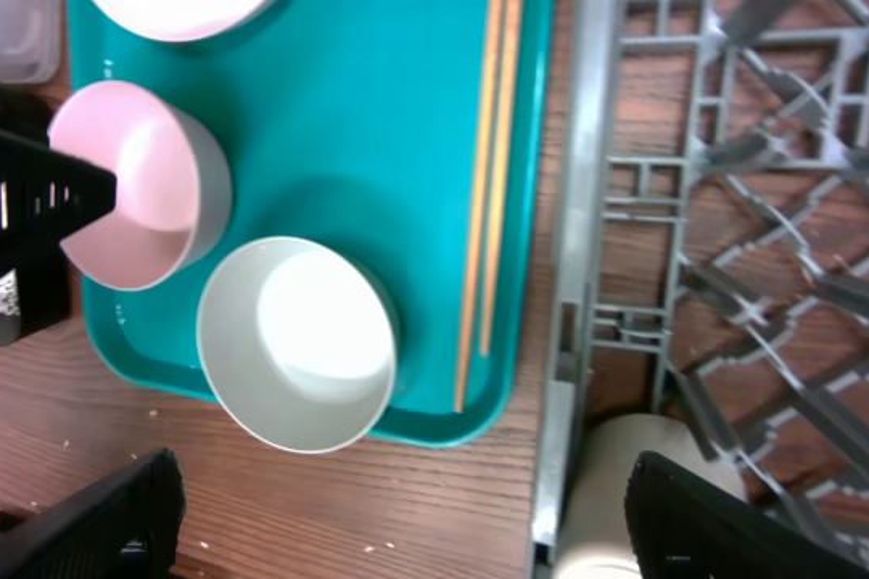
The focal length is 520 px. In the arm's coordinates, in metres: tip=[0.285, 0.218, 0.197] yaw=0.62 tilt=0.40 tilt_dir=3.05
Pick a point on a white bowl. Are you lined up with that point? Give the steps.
White bowl: at (190, 24)
Going straight down, the gripper lands at: (513, 296)
Error right in the picture ≈ -0.199 m
Error up in the picture ≈ 0.152 m
Picture right, in the arm's axes = (cos(yaw), sin(yaw)) = (cos(0.62), sin(0.62)) = (0.814, 0.581)
Picture up, in the arm's axes = (-sin(yaw), cos(yaw)) = (-0.581, 0.814)
Move = error right * picture right + error up * picture up = -0.199 * (0.814, 0.581) + 0.152 * (-0.581, 0.814) = (-0.250, 0.008) m
New position = tip + move = (0.285, 0.218) + (-0.250, 0.008) = (0.035, 0.226) m
Length of the move = sqrt((-0.250)^2 + 0.008^2) = 0.250 m
Lined up (within 0.02 m)? 0.250 >= 0.02, so no
